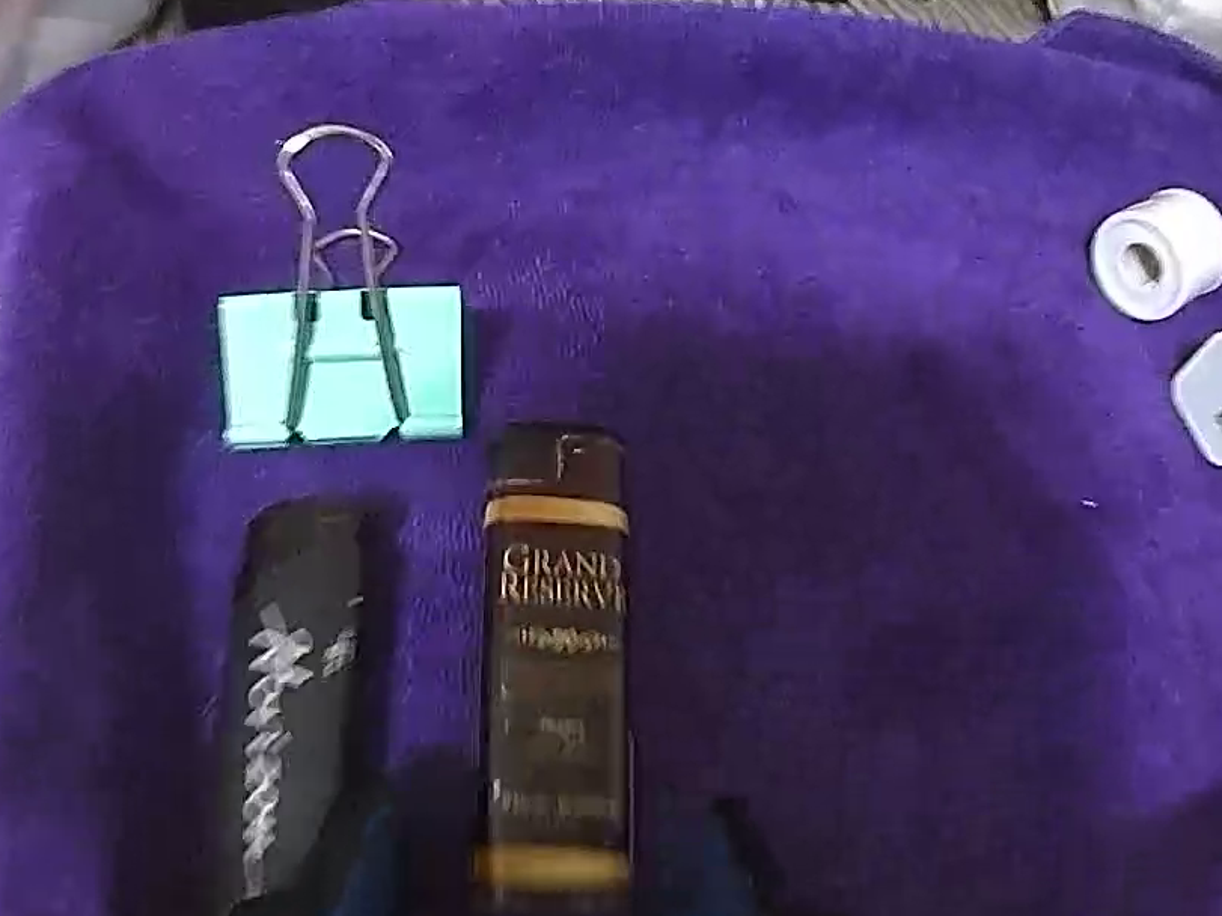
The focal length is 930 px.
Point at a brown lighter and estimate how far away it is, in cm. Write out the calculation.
Position in the image: (558, 624)
Endpoints: (482, 670), (627, 670)
Apparent size = 627 − 482 = 145 px
Physical size ≈ 2.1 cm
Depth = focal length × physical size / apparent size = 930 × 2.1 / 145 = 13.5 cm
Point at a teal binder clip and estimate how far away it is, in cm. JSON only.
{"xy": [342, 368], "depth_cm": 15.2}
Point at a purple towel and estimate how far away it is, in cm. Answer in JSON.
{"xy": [859, 443], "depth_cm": 17.0}
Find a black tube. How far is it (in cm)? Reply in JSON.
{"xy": [294, 699], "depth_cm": 12.9}
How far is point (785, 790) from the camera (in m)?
0.141
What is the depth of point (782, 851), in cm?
13.7
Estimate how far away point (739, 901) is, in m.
0.094
